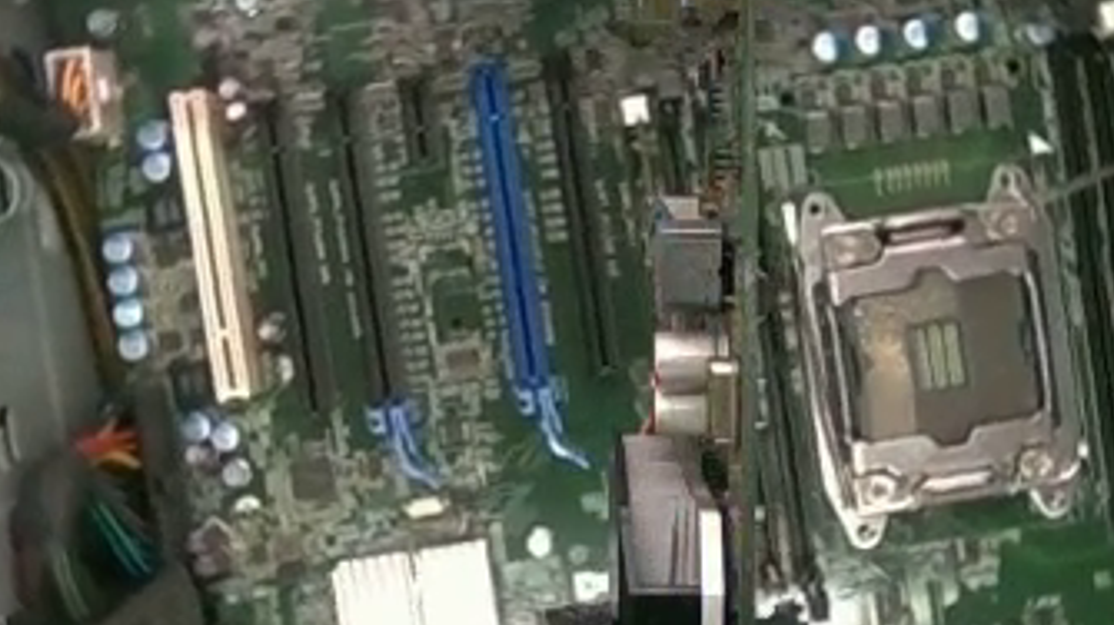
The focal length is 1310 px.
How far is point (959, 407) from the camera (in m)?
0.374
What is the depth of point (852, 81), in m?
0.374
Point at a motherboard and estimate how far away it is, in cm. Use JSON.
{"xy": [410, 157], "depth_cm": 36.5}
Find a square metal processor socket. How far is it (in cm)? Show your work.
Pixel: (942, 400)
Endpoints: (915, 213), (956, 503)
Size in pixels = sqrt((956 - 915)^2 + (503 - 213)^2) = 293 px
Real size: about 8.4 cm
Distance from the camera = focal length * real size / size in pixels = 1310 * 8.4 / 293 = 37.6 cm
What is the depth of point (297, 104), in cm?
37.1
